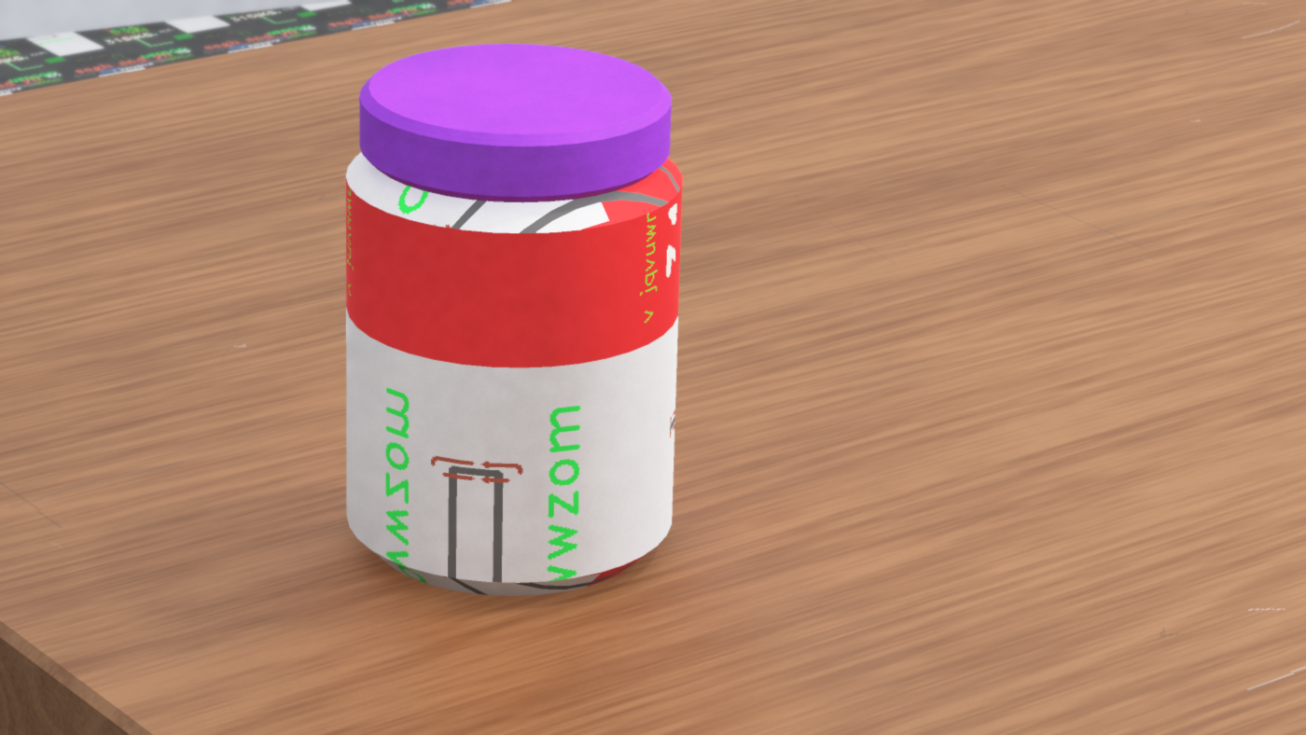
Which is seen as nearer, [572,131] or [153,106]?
[572,131]

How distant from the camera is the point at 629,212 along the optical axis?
0.822 meters

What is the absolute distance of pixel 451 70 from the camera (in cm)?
84.7

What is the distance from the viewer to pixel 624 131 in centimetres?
81.7

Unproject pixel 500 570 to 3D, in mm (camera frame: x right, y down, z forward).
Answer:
(-33, 44, 840)

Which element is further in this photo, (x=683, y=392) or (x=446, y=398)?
(x=683, y=392)

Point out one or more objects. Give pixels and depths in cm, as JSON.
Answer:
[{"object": "jar", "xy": [511, 317], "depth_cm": 81.8}]

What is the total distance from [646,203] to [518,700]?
0.109 m

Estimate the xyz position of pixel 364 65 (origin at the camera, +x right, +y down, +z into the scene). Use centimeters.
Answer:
(-8.9, -9.3, 119.9)

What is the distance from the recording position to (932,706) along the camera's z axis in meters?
0.805

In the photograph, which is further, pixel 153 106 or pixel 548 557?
pixel 153 106

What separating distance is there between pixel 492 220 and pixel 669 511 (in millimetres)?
91

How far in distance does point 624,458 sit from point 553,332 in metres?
0.037

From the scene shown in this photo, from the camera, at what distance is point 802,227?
42.27 inches

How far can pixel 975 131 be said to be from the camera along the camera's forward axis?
1156 millimetres

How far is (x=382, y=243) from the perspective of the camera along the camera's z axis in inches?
32.47

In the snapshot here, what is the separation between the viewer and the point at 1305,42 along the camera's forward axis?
1248mm
